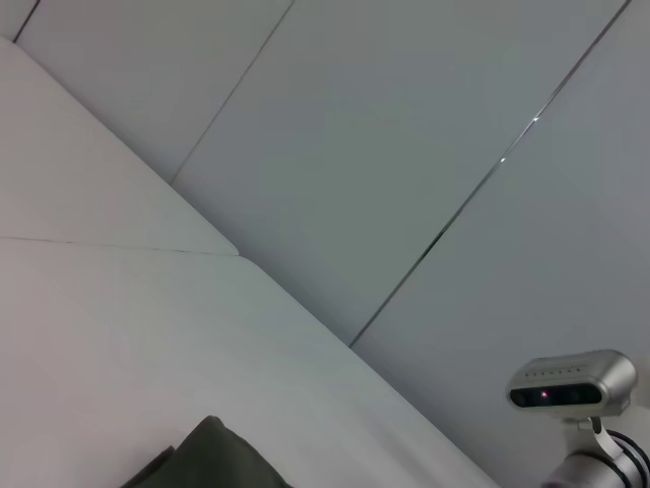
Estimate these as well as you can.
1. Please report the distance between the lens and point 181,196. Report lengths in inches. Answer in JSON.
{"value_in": 37.3}
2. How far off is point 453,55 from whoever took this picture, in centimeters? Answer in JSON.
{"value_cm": 82.9}
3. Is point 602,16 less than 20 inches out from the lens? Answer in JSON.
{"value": false}
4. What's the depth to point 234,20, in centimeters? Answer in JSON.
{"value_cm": 93.9}
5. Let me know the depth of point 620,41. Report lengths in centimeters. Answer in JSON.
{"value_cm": 76.1}
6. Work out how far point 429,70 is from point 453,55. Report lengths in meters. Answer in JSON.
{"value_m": 0.036}
